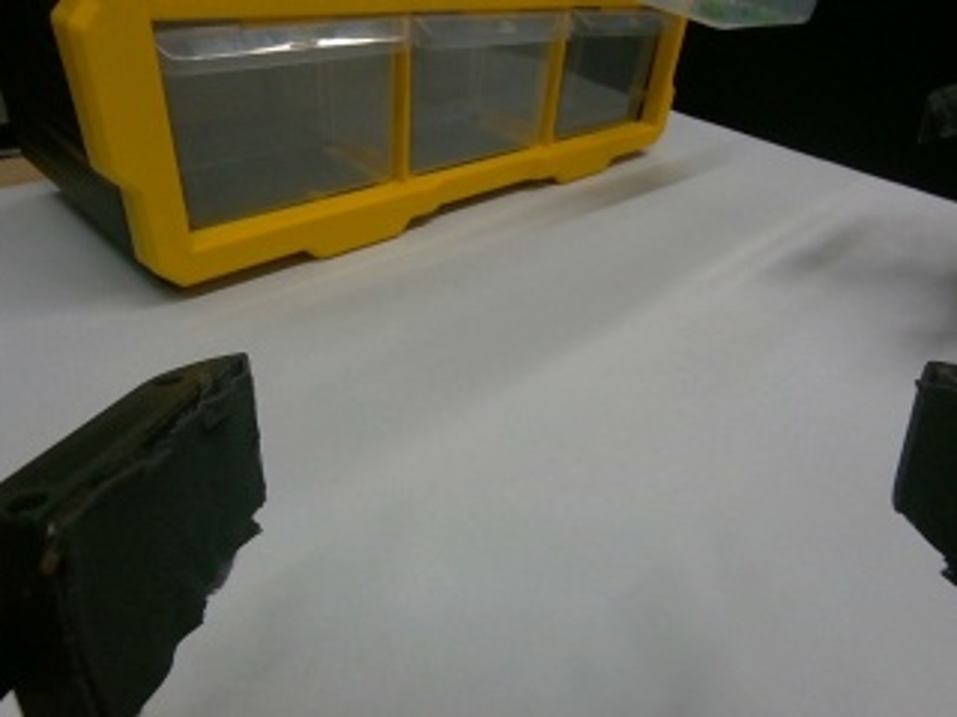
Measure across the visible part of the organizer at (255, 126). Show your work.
True size ≈ 38.8 cm
Opposite edges: (22, 143), (647, 143)
Size in the image = 647 − 22 = 625 px
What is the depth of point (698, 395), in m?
0.272
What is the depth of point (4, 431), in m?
0.207
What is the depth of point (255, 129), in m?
0.278
